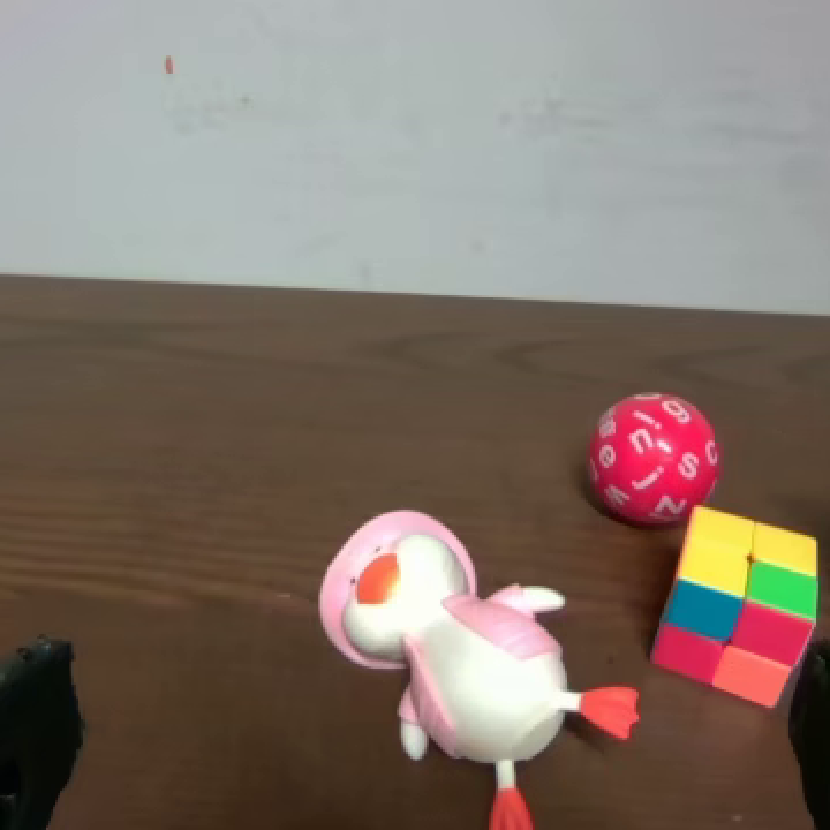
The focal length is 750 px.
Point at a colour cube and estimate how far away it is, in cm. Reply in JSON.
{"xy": [734, 632], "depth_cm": 27.8}
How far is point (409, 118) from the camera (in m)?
0.534
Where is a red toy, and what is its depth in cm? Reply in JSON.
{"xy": [653, 453], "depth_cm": 34.5}
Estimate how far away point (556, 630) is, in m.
0.319
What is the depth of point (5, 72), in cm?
51.9
